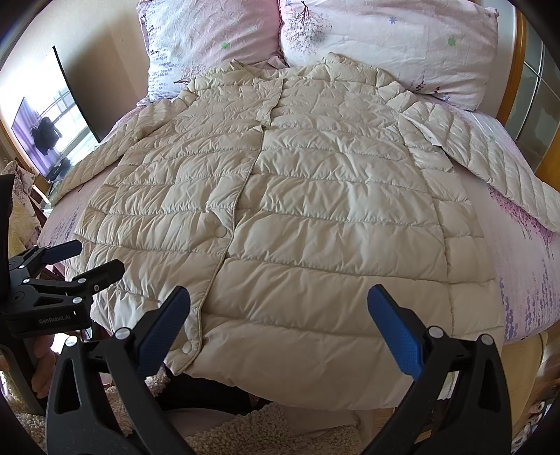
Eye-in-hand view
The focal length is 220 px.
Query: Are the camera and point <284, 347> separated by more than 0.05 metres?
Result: Yes
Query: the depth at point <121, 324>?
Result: 0.140 metres
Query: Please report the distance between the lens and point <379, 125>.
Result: 0.261 metres
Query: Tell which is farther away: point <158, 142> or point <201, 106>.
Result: Point <201, 106>
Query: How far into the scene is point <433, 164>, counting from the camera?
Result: 0.208 metres
